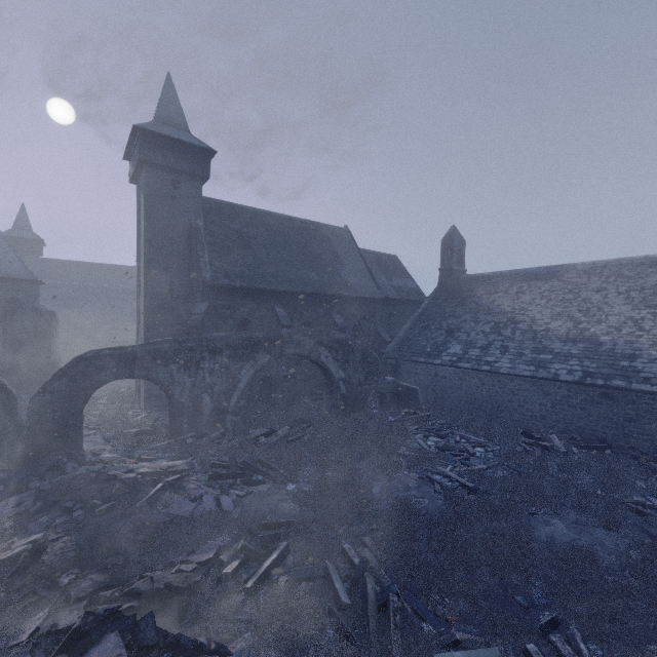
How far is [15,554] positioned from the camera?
6.38 metres

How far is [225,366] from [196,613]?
9621mm

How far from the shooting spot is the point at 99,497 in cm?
847

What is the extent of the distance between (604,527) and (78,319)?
4218 cm

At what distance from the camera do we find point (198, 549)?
6785 millimetres

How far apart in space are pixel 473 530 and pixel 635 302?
15.0 metres

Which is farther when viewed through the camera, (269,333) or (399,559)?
(269,333)

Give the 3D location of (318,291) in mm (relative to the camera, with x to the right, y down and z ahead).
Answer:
(-637, -2449, 21469)

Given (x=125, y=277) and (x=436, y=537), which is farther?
(x=125, y=277)

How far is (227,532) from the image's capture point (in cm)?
794

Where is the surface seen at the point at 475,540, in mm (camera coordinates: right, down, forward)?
(3341, 4807, 7449)

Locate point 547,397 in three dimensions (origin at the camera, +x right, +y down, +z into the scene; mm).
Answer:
(10326, 3265, 15477)

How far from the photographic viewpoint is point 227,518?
8172 mm

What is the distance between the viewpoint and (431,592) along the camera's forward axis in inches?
236

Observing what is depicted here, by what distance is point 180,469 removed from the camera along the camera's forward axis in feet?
35.7

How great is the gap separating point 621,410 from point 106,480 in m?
18.7

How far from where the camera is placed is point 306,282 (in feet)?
70.9

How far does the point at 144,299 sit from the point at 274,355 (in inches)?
335

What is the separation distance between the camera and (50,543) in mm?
6586

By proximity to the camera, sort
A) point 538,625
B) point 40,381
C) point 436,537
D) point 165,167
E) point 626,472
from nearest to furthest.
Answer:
point 538,625
point 436,537
point 626,472
point 165,167
point 40,381

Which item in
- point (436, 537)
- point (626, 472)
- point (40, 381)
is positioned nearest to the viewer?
point (436, 537)

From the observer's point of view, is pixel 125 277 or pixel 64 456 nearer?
pixel 64 456

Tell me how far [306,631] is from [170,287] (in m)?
17.7
